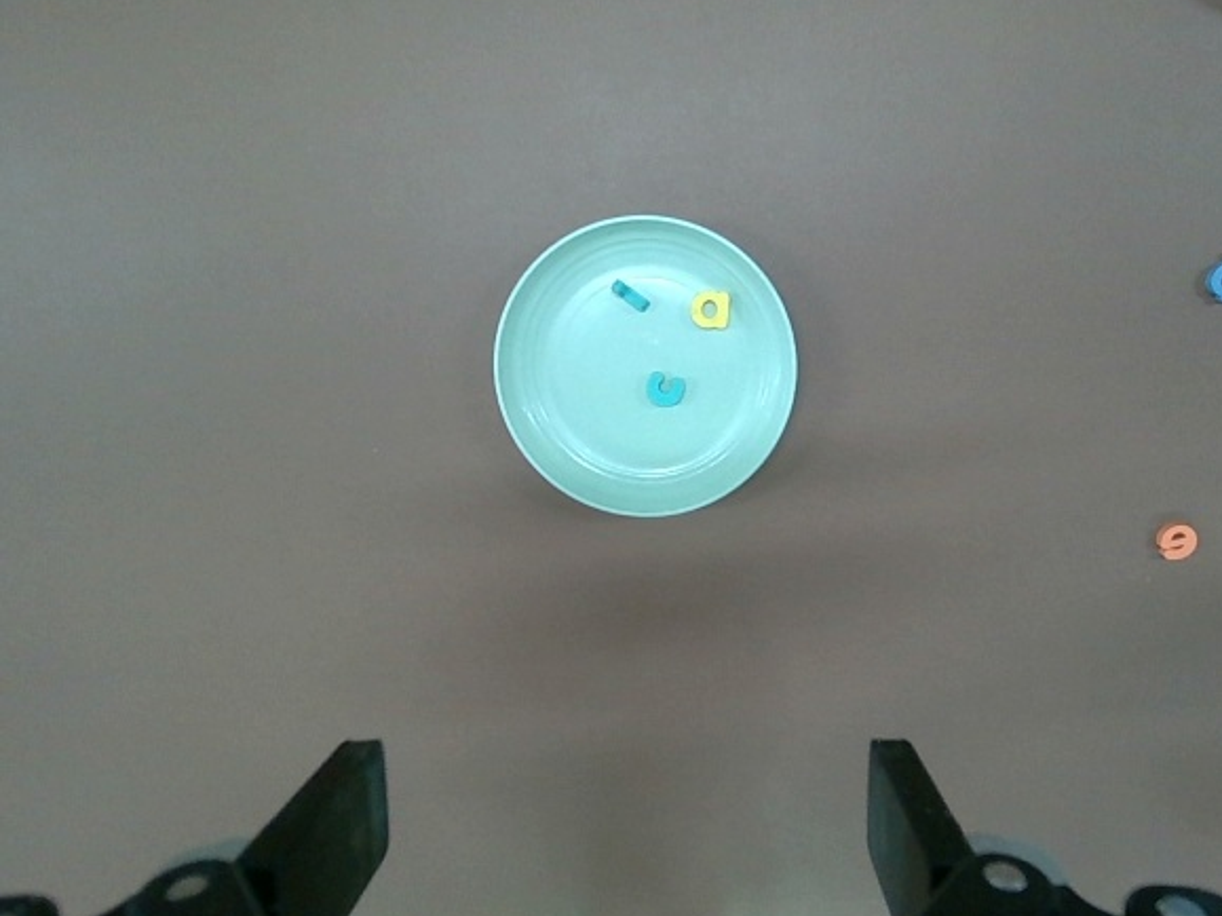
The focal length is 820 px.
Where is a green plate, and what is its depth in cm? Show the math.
Pixel: (598, 317)
Edges: (538, 259), (753, 474)
Apparent span = √((753 - 538)² + (474 - 259)²) = 304 px
True span ≈ 19.8 cm
Distance = focal length · true span / apparent span = 820 · 19.8 / 304 = 53.4 cm
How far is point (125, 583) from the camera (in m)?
0.593
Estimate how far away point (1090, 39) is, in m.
0.513
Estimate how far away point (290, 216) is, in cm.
53.9
